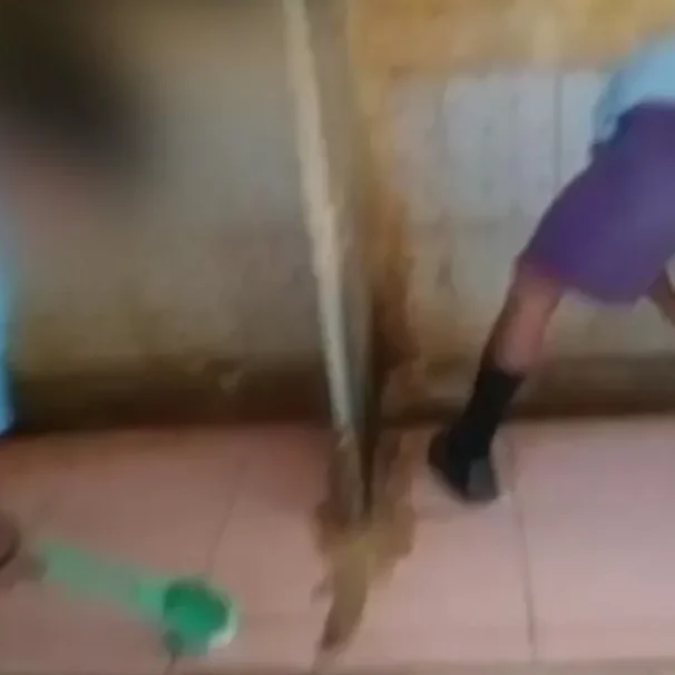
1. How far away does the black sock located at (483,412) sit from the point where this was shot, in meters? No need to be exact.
3.74 meters
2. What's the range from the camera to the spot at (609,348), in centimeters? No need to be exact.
403 centimeters
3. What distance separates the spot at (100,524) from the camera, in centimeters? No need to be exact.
374 centimeters
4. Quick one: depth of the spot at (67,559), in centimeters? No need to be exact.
362 centimeters
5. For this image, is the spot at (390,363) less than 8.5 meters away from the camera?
yep
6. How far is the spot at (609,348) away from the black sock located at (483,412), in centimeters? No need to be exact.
38 centimeters
